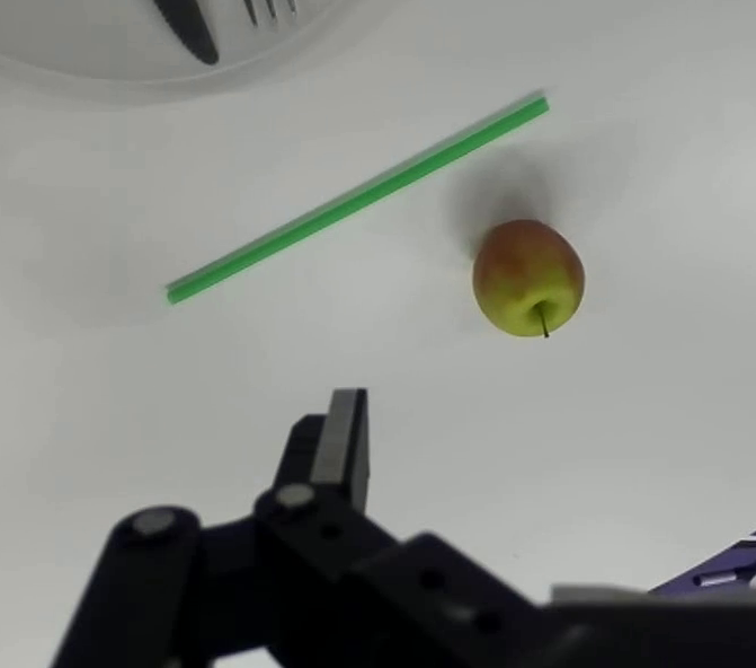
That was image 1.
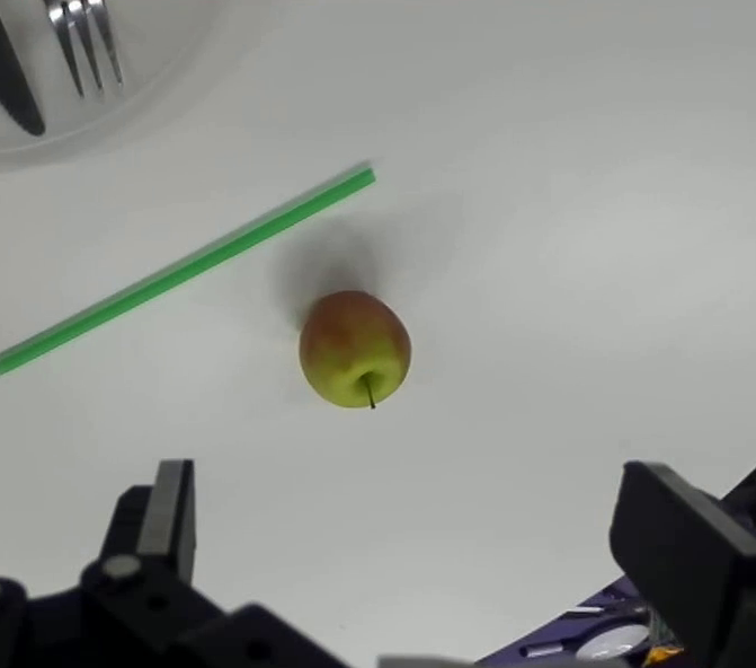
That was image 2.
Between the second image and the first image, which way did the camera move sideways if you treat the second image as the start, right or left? Left.
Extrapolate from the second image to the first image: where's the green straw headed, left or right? Right.
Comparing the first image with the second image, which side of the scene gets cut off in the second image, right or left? Left.
